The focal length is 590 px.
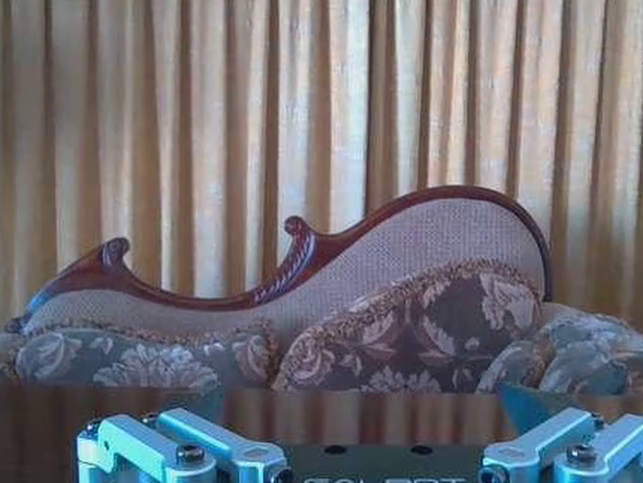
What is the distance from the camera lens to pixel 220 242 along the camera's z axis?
2.355 metres

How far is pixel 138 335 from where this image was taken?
1.643m

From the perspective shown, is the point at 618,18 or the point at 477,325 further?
the point at 618,18

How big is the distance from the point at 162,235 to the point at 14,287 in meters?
0.662

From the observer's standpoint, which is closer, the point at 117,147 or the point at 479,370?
the point at 479,370

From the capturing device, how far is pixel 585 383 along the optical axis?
1.004 metres

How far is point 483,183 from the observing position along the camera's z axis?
7.760ft

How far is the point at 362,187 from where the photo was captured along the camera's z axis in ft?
7.506

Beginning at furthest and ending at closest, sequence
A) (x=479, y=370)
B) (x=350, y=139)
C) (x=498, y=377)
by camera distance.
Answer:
(x=350, y=139) → (x=479, y=370) → (x=498, y=377)

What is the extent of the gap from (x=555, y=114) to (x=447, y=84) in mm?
452

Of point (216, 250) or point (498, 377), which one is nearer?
point (498, 377)

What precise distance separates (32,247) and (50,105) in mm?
576

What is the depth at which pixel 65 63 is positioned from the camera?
2339 mm

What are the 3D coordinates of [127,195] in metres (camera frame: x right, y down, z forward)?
(-0.768, -0.183, 2.351)

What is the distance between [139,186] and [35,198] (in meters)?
0.434

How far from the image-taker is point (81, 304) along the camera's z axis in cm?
176.4

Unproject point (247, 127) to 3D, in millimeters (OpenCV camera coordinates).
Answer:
(-291, -449, 2339)

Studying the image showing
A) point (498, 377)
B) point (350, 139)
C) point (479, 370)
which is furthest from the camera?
point (350, 139)

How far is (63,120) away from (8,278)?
69.1 cm

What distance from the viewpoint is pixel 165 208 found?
236.8 cm

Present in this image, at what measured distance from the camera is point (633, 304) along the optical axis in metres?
2.375

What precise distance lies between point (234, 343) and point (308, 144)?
0.989 m

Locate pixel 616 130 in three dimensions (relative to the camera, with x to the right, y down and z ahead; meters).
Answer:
(1.211, -0.453, 2.370)
